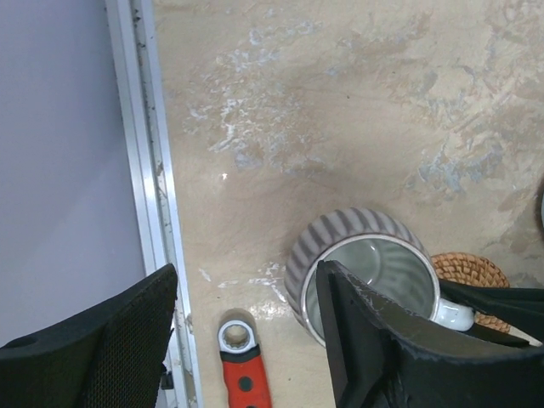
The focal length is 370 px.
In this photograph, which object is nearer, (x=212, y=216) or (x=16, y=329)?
(x=16, y=329)

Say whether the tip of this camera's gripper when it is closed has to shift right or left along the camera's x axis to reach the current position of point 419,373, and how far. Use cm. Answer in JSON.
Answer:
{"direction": "right", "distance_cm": 3.2}

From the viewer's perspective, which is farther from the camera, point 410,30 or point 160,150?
point 160,150

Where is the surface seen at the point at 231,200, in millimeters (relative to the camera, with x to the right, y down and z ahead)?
(-32, -3, 294)

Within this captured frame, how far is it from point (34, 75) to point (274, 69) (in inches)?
6.24

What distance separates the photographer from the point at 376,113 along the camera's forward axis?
0.284 metres

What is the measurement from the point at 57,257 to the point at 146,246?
0.108 m

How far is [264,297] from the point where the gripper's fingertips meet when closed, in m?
0.166

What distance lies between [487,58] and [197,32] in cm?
22.2

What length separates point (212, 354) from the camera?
314 millimetres

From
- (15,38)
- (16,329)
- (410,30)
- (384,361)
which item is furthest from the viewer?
(410,30)

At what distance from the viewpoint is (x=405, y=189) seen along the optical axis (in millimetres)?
293

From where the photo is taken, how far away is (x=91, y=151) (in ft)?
0.890

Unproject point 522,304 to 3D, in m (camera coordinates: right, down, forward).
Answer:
(0.161, 0.065, 0.232)

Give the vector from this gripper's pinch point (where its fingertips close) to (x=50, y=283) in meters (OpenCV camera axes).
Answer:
(-0.122, 0.020, 0.065)

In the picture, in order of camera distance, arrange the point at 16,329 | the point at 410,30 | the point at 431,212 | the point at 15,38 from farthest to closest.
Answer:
the point at 431,212, the point at 410,30, the point at 15,38, the point at 16,329

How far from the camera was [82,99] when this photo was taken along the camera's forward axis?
0.867 ft

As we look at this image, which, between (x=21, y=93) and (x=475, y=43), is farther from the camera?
(x=475, y=43)

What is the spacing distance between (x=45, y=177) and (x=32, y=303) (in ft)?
0.244

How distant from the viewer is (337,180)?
292 millimetres

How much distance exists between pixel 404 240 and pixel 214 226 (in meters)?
0.146

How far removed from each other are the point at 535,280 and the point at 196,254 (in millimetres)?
287

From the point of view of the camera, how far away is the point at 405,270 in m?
0.249

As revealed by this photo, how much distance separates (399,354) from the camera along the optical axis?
0.067 m

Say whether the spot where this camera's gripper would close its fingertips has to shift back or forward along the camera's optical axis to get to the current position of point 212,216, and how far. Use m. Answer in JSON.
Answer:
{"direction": "forward", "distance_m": 0.147}

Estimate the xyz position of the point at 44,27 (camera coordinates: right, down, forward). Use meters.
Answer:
(-0.144, -0.112, 0.229)

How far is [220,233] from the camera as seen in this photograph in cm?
29.8
